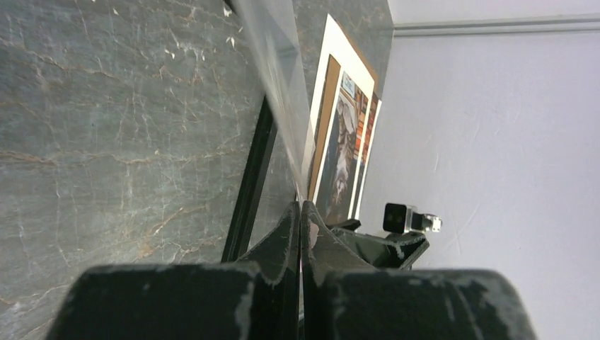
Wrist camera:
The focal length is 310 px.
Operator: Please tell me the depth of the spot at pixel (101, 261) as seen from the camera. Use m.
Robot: 0.207
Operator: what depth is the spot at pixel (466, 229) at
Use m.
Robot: 0.729
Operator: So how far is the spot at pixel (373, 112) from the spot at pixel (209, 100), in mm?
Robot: 556
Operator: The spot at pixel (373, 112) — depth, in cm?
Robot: 75.9
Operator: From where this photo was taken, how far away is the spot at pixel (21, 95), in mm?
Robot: 157
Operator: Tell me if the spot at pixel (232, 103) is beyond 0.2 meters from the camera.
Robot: Yep.
